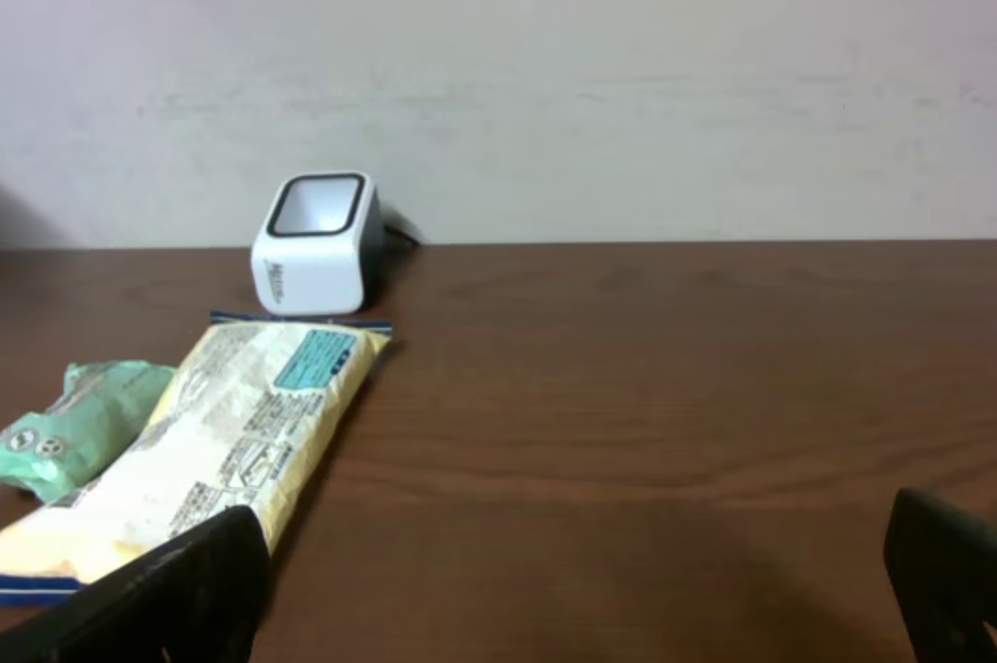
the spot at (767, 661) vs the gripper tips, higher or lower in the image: Lower.
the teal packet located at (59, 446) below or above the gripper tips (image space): Above.
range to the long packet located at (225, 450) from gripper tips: 11 inches.
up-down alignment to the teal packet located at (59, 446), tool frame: 5 inches down.
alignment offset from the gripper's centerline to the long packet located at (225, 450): 7 inches left and 5 inches down.
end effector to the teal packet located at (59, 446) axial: 8 inches.
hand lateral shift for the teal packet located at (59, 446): 11 inches left.
